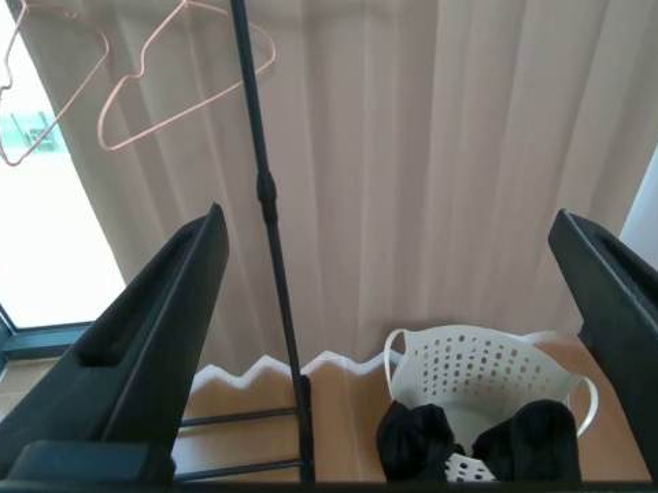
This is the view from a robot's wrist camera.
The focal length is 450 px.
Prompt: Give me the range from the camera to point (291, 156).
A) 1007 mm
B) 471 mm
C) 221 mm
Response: A

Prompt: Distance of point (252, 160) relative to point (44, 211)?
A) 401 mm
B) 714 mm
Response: B

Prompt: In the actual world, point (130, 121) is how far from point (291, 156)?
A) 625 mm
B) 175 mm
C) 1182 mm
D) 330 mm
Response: D

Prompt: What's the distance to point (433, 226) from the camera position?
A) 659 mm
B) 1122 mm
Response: B

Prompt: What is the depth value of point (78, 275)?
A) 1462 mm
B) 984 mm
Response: A

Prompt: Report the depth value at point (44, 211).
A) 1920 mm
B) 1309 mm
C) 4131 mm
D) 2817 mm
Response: B

